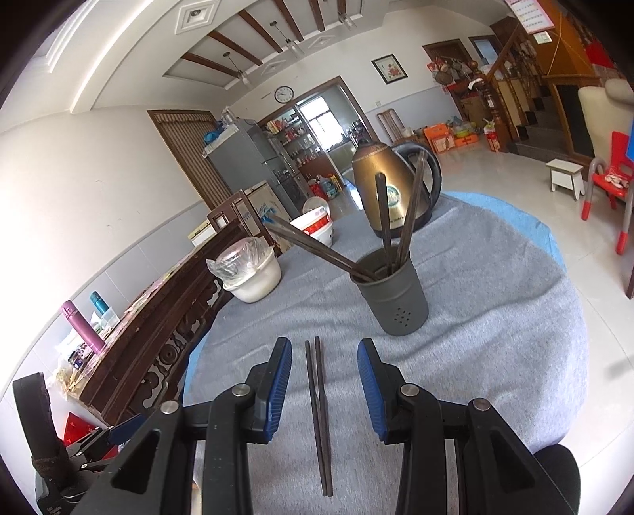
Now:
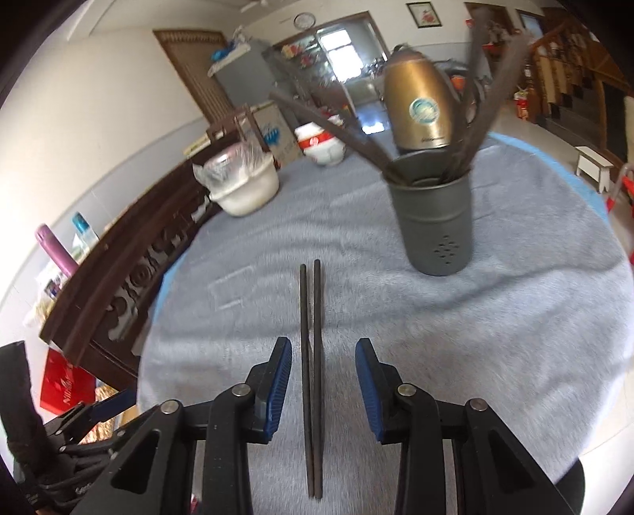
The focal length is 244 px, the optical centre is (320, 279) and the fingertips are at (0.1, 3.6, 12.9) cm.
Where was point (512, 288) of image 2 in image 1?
[454, 334]
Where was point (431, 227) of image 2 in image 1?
[388, 305]
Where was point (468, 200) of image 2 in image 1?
[415, 276]
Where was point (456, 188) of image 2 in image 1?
[401, 274]
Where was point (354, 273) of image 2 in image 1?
[344, 343]
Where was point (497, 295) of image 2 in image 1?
[442, 341]
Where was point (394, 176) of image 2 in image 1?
[358, 274]
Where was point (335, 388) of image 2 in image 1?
[336, 422]
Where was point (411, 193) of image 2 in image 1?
[369, 287]
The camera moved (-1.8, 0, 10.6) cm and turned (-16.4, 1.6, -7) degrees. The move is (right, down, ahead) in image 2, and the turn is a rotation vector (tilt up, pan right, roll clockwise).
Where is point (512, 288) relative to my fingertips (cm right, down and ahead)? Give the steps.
Match in image 1: (454, 334)
Lens distortion: too large to triangulate
Depth by eye ~ 16.5 cm
Right of the camera ~ 16.7 cm
Down from the camera ~ 0.8 cm
Offset = (right, down, depth) - fingertips = (16.7, 0.8, 16.5) - (0.1, 3.6, 12.9) = (16.6, -2.8, 3.6) cm
Would closing now pinch that exact spot? no
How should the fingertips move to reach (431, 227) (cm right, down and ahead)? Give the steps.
Match in image 1: (388, 305)
Lens distortion: too large to triangulate
Depth by eye ~ 18.2 cm
Right of the camera ~ 9.0 cm
Down from the camera ~ -4.2 cm
Offset = (right, down, depth) - fingertips = (9.0, -4.2, 18.2) - (0.1, 3.6, 12.9) = (8.9, -7.8, 5.3) cm
Would closing now pinch that exact spot? no
